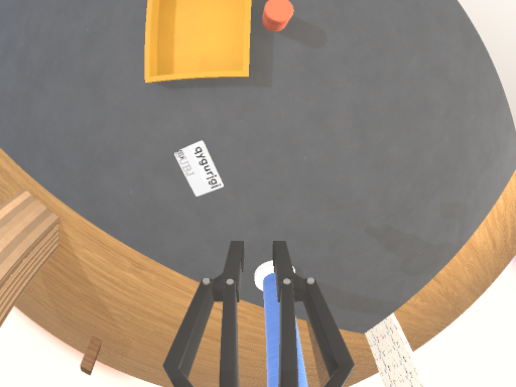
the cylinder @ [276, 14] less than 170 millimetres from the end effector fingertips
No.
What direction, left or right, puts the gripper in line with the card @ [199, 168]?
Left.
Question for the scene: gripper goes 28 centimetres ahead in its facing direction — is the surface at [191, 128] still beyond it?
No.
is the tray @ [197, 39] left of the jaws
Yes.
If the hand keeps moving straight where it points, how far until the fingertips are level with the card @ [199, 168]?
About 19.8 centimetres.
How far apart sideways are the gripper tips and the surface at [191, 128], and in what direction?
10.2 centimetres left.
